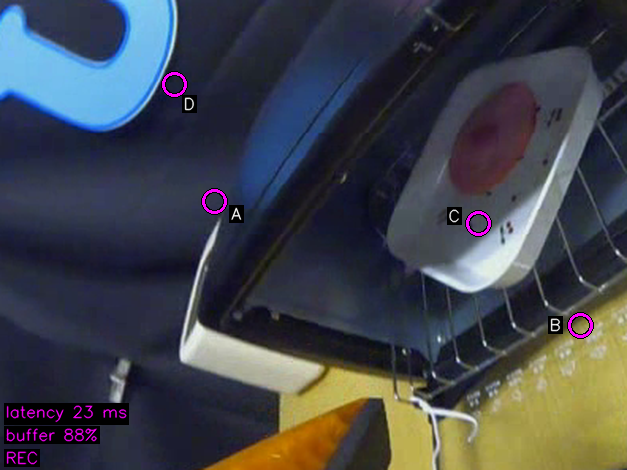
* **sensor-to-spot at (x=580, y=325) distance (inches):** 10.4
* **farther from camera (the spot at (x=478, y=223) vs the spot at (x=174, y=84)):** spot at (x=174, y=84)
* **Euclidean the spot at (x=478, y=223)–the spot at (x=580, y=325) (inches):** 3.8
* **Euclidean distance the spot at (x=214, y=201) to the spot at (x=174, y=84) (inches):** 8.1
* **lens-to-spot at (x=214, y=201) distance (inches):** 30.8
